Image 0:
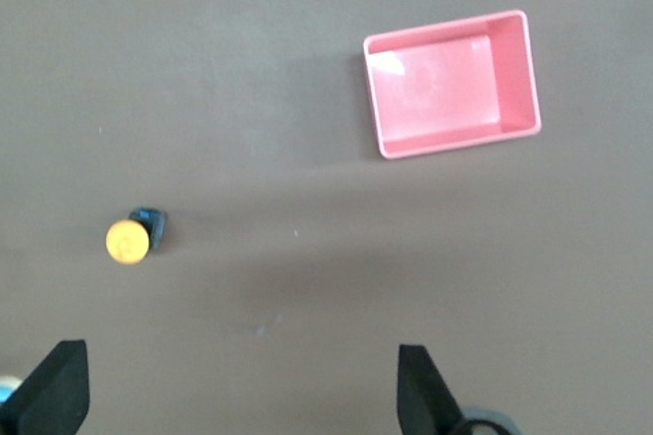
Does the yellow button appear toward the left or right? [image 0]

left

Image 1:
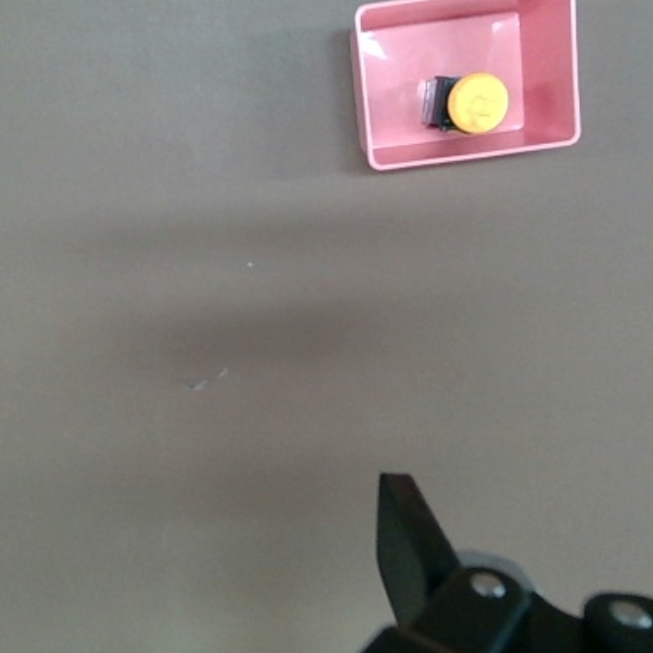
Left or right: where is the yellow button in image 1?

right

